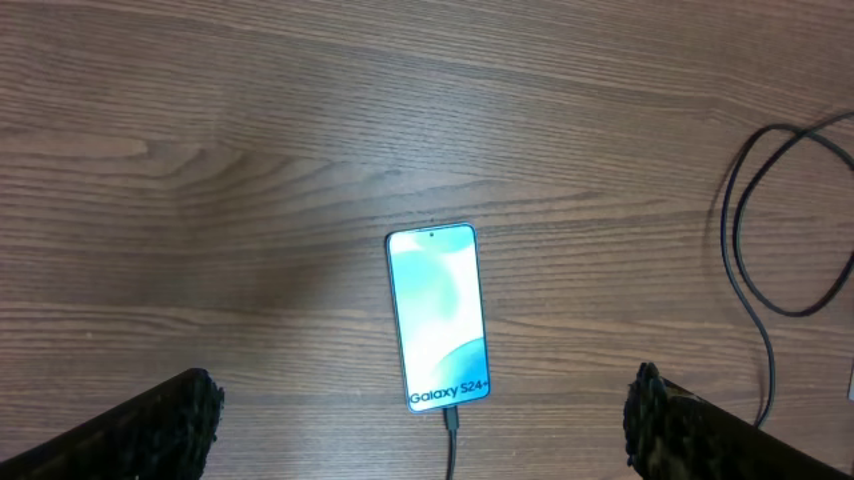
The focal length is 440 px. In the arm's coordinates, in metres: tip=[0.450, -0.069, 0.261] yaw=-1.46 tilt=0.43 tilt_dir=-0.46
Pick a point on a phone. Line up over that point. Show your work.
Phone: pixel (431, 252)
Where the gripper would land: (346, 251)
Gap right in the picture ≈ 0.068 m
Gap up in the picture ≈ -0.001 m
Picture right, in the arm's axes = (cos(yaw), sin(yaw)) = (cos(-1.46), sin(-1.46)) = (0.111, -0.994)
Picture up, in the arm's axes = (-sin(yaw), cos(yaw)) = (0.994, 0.111)
Move = gap right * picture right + gap up * picture up = 0.068 * (0.111, -0.994) + (-0.001) * (0.994, 0.111) = (0.007, -0.068) m
New position = tip + move = (0.450, -0.069) + (0.007, -0.068) = (0.457, -0.137) m
Distance to move = sqrt(0.007^2 + (-0.068)^2) = 0.068 m
Lined up already (within 0.02 m)? 0.068 >= 0.02, so no
